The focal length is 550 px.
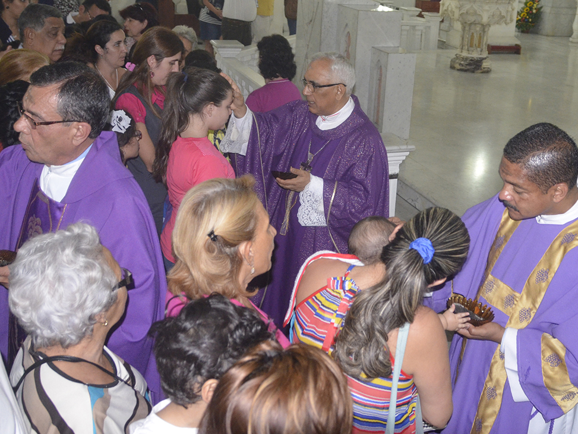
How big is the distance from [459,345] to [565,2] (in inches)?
542

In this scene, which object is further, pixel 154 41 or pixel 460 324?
pixel 154 41

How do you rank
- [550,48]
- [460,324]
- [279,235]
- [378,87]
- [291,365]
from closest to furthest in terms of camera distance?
[291,365] < [460,324] < [279,235] < [378,87] < [550,48]

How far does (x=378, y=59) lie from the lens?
5255 mm

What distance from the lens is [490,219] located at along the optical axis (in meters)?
2.59

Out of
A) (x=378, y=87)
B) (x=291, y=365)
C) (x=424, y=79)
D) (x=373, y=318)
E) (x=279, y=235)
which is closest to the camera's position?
(x=291, y=365)

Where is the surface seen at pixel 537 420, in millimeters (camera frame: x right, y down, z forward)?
(1044, 851, 2330)

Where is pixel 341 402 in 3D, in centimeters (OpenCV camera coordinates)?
(12, 41, 122)

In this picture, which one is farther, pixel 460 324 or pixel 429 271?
pixel 460 324

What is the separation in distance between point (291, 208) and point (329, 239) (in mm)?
345

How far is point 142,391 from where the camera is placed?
1923 mm

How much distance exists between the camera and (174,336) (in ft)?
4.76

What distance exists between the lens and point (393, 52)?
5124mm

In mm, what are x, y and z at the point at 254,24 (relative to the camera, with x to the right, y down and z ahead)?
(-627, -3491, 9973)

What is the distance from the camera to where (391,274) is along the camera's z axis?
66.8 inches

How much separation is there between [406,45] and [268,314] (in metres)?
9.45

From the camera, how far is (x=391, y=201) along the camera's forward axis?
15.5 feet

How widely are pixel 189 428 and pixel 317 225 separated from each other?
2.15m

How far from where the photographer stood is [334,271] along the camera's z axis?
1.94m

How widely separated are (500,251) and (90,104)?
6.30ft

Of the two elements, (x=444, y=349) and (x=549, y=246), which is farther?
(x=549, y=246)

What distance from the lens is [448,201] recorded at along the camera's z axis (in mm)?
5222

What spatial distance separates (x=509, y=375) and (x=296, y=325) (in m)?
0.94
